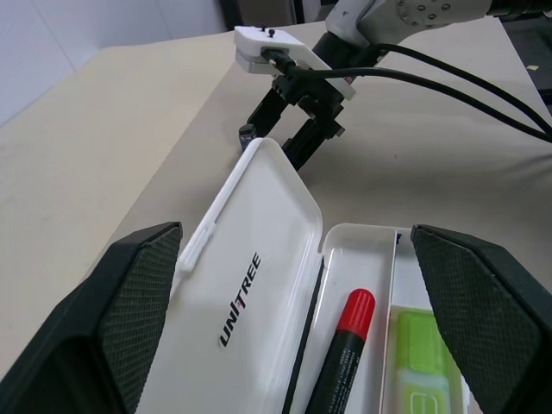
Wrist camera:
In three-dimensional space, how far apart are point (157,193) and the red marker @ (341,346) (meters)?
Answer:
approximately 0.247 m
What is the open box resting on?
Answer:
A light-coloured tabletop
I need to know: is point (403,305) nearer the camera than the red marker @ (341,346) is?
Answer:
nope
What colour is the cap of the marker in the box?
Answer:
Red
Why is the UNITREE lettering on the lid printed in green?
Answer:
It isn't green; it's black.
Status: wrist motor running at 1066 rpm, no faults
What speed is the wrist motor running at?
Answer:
The wrist motor is running at 1066 rpm.
